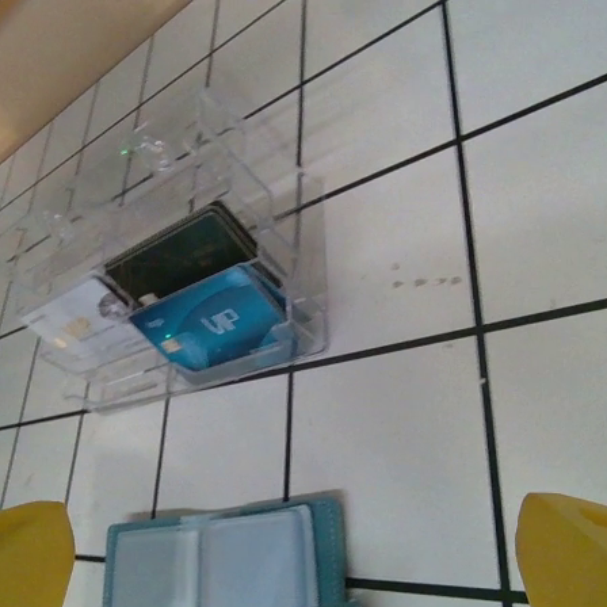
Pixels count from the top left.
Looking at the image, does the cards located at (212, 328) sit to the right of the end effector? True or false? False
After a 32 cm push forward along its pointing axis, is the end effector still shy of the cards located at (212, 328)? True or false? False
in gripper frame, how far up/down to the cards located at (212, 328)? Down: 5.3 cm
